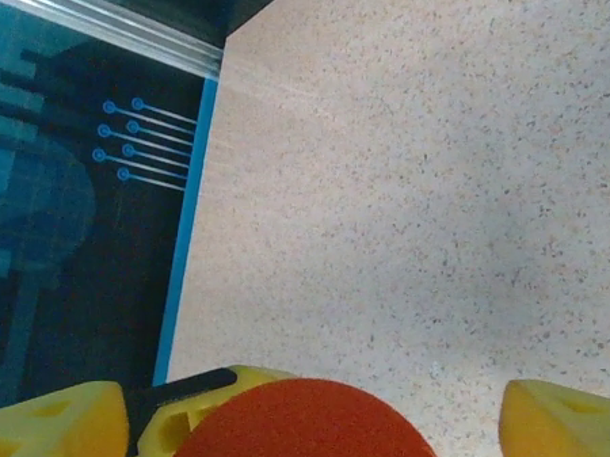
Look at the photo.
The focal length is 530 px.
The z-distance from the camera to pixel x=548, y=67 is 32.1 centimeters.
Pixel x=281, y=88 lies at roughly 60.9 centimeters from the camera.
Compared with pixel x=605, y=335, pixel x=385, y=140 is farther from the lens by 17.2 centimeters.
